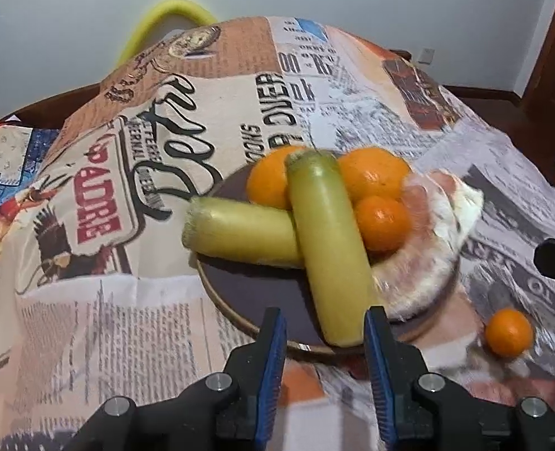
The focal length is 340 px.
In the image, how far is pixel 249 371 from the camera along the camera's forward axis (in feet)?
0.283

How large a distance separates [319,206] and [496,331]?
13.7 cm

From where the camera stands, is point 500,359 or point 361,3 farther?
point 361,3

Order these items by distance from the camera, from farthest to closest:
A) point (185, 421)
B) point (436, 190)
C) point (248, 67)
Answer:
point (248, 67) → point (436, 190) → point (185, 421)

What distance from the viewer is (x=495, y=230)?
265mm

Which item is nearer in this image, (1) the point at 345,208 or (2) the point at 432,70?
(1) the point at 345,208

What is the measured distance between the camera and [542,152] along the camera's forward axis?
4.843 feet

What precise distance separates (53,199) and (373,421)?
1.000 feet

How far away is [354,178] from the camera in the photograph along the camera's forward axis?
0.772ft

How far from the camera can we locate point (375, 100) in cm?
44.0

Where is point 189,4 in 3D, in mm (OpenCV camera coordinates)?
(-379, -860, 1120)

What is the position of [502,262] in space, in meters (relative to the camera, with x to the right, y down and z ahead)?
(0.183, 0.031, 0.235)

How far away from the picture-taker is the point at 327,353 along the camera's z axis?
178 mm

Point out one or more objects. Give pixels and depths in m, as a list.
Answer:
- dark round plate (243, 286): 0.217 m
- small mandarin (383, 222): 0.195 m
- loose mandarin (509, 332): 0.171 m

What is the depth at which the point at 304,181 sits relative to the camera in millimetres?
193

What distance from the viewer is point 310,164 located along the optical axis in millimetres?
194

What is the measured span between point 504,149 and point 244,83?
1.202 feet

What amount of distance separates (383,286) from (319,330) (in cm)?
4.7
